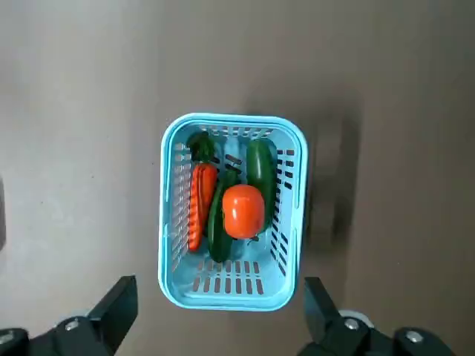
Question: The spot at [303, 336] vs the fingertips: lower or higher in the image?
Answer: In the image, the spot at [303, 336] appears lower than the fingertips.

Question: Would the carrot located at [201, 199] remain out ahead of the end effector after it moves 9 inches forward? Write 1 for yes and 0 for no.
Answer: 1

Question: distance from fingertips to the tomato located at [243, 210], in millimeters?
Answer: It measures 291 millimeters.

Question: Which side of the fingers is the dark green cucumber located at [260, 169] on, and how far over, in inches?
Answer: 1.8 inches right, more or less.

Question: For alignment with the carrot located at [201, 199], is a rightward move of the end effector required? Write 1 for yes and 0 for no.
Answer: 0

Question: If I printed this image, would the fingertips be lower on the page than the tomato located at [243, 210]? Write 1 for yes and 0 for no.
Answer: 1.

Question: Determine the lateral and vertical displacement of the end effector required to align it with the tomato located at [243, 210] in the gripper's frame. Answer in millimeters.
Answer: You'd move 15 millimeters right and 27 millimeters down.

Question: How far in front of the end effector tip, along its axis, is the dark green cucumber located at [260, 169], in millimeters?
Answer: The dark green cucumber located at [260, 169]: 354 millimeters.

